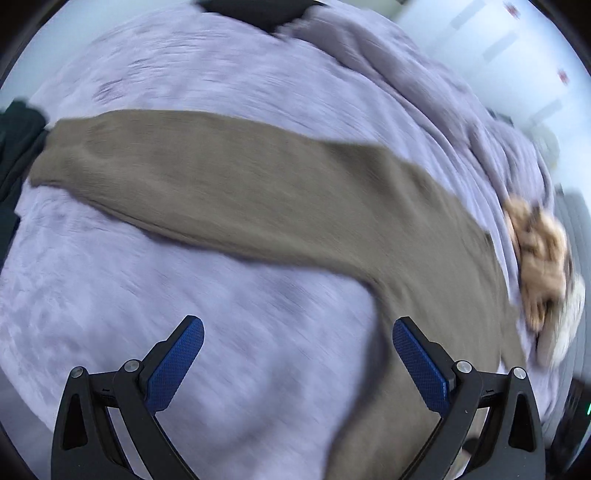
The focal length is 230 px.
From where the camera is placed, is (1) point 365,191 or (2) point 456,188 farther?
(2) point 456,188

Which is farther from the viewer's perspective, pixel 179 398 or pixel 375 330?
pixel 375 330

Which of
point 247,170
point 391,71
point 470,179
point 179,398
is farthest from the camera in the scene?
point 470,179

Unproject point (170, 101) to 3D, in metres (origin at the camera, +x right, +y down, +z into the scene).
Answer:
(-0.137, -0.166, 0.188)

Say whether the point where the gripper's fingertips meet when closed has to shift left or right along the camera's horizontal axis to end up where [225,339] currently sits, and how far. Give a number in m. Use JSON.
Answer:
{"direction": "left", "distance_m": 0.054}

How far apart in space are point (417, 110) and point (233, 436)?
57.9 cm

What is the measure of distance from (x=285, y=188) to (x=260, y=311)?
0.12 m

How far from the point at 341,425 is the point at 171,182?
28.5 centimetres

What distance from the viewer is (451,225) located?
31.3 cm

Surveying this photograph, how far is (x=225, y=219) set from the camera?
191 mm

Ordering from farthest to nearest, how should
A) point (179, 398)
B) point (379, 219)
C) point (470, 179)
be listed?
point (470, 179) → point (379, 219) → point (179, 398)

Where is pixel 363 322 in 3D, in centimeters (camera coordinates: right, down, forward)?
(7.1, 7.3, 21.8)

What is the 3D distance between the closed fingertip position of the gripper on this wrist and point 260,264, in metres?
0.07

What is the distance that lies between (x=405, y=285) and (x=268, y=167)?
0.653 feet

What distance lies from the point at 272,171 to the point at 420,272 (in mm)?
211

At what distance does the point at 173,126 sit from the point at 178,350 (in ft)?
0.69

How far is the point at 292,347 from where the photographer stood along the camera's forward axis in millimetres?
188

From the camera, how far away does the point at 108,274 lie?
0.14 metres

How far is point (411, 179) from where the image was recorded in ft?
0.93

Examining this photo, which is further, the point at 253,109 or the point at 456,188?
the point at 456,188

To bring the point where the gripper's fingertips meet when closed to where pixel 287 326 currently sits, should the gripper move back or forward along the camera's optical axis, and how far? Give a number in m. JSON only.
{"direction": "forward", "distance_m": 0.060}

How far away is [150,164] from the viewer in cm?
17.3

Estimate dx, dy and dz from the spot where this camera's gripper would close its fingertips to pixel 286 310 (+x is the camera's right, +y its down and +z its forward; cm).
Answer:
(-0.6, 1.7, 6.4)

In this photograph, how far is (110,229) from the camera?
0.15 m

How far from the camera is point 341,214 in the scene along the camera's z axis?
9.29 inches

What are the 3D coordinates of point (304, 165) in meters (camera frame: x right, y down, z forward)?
(0.011, -0.090, 0.232)

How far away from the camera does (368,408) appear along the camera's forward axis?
0.638ft
